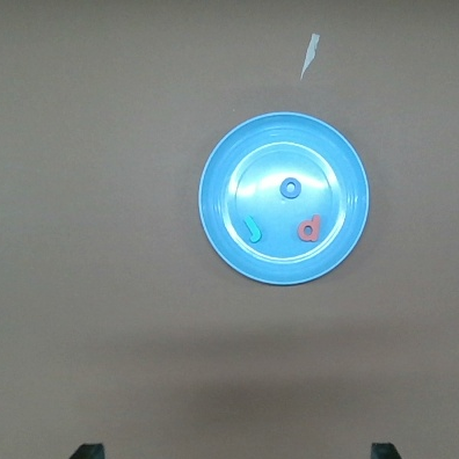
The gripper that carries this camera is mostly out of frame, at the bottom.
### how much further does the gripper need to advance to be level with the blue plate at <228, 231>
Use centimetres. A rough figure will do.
38 cm.

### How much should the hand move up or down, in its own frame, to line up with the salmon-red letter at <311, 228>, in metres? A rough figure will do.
0.09 m up.

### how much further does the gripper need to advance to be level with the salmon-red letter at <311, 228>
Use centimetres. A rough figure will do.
39 cm.

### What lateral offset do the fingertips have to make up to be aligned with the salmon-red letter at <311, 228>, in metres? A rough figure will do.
0.06 m to the right.

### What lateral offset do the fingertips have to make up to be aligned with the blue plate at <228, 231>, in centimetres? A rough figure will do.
4 cm to the left.

